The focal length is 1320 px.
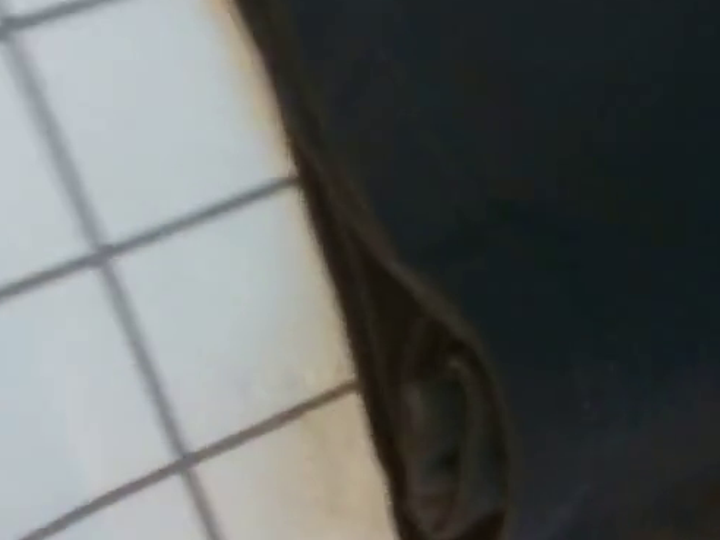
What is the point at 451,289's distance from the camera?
0.237 m

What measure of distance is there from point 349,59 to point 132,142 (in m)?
0.039

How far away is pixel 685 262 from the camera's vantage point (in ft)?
0.858

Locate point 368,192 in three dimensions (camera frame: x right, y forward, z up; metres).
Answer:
(0.001, 0.229, 0.013)

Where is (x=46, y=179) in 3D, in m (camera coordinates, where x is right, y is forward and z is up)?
(-0.050, 0.212, 0.014)

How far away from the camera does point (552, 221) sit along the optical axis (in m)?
0.247

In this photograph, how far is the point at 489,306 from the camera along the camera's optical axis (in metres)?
0.239

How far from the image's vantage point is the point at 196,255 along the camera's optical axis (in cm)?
22.6

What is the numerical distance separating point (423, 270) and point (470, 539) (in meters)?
0.054

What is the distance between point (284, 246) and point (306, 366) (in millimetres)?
22

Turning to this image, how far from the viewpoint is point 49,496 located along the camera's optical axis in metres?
0.217

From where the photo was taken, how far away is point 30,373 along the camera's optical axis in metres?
0.214

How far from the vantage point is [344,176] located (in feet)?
0.747

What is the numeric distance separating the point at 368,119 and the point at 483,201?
0.092 ft

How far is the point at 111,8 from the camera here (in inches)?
8.44

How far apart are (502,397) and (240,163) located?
0.209 feet

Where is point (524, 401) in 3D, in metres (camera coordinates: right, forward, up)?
(0.030, 0.242, -0.024)
